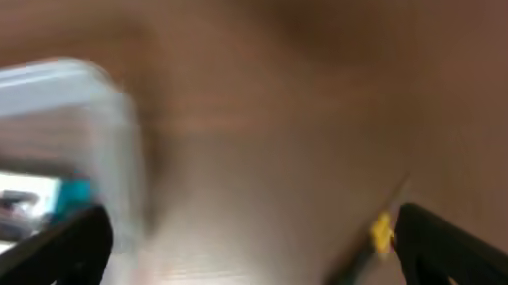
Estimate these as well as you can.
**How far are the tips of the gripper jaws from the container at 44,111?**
About 33.0 centimetres

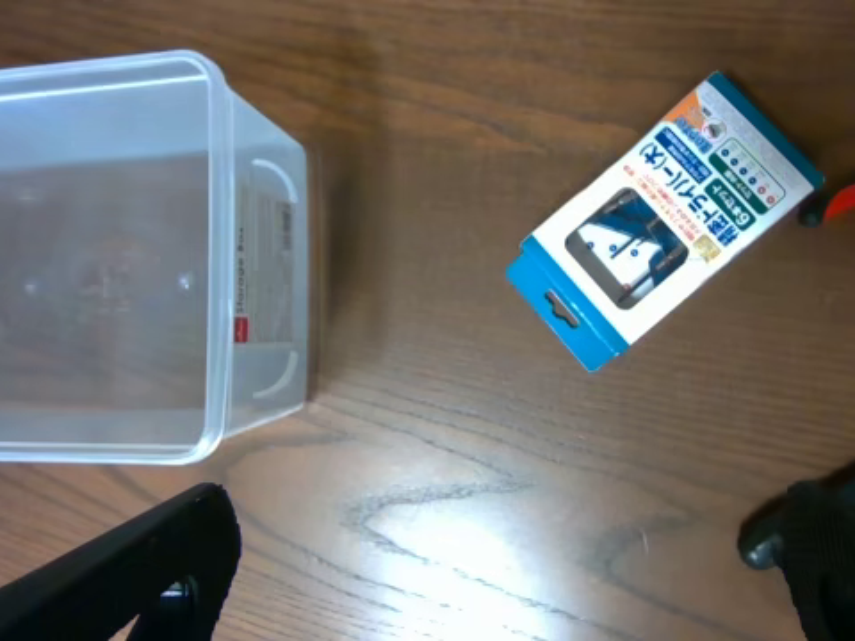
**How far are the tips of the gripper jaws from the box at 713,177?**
About 23.8 centimetres

